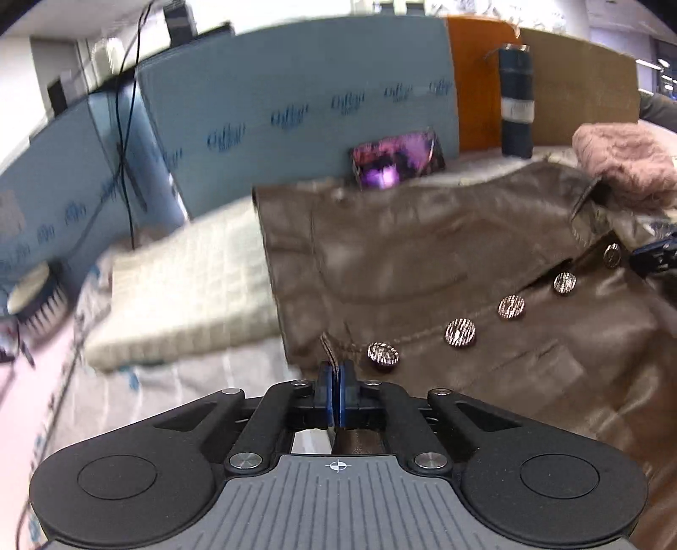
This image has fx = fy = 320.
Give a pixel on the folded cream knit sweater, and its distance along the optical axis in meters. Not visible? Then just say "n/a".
(x=185, y=291), 0.267 metres
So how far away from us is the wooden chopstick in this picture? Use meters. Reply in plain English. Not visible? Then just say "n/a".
n/a
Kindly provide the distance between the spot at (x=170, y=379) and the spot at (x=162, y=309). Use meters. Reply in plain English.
In the real scene, the spot at (x=170, y=379) and the spot at (x=162, y=309) are separated by 0.068 metres, point to point.
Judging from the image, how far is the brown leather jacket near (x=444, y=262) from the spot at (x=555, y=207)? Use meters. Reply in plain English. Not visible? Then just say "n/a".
The 3D distance between the brown leather jacket near (x=444, y=262) and the spot at (x=555, y=207) comes to 0.194 metres.
